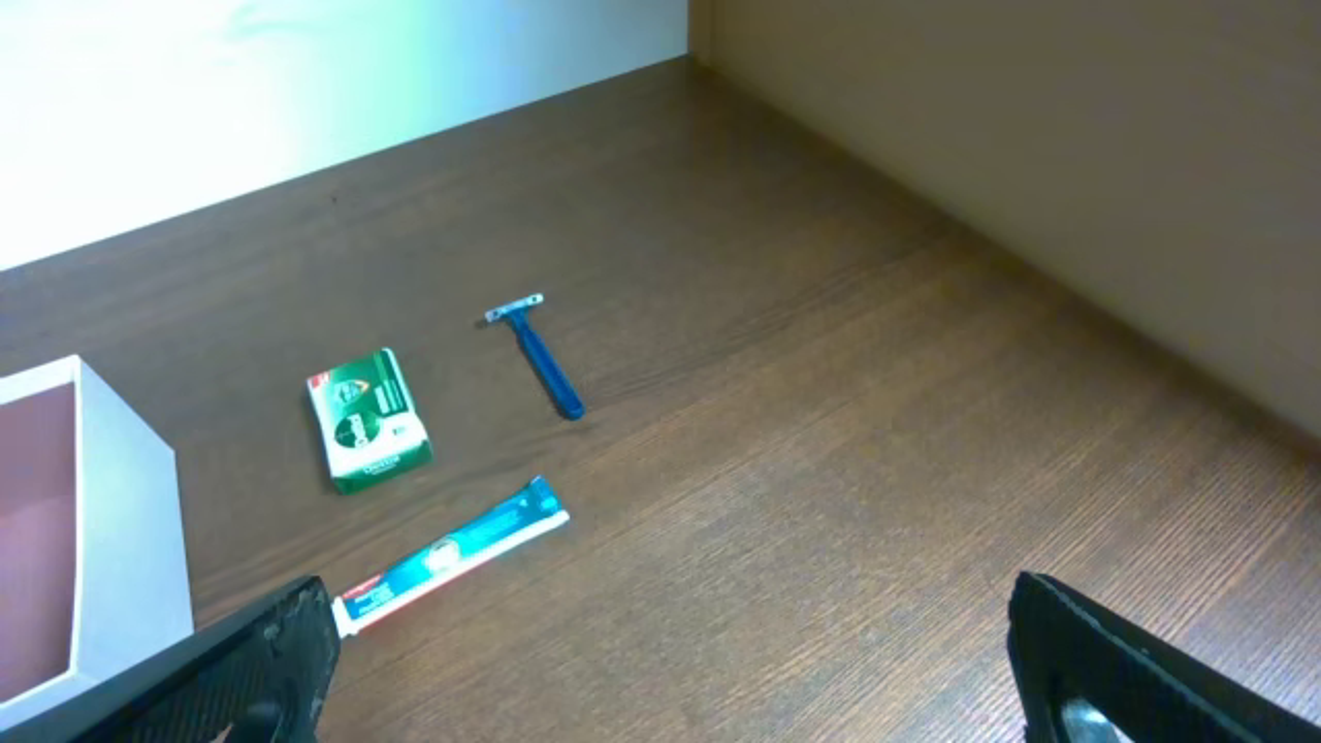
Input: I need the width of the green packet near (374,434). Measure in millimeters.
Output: About 56 mm
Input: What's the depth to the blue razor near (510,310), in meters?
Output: About 0.500 m
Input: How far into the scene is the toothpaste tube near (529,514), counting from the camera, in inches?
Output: About 15.1 in
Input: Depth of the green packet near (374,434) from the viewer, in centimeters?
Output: About 40.2 cm
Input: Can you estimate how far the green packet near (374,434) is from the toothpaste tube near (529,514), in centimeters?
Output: About 10.8 cm
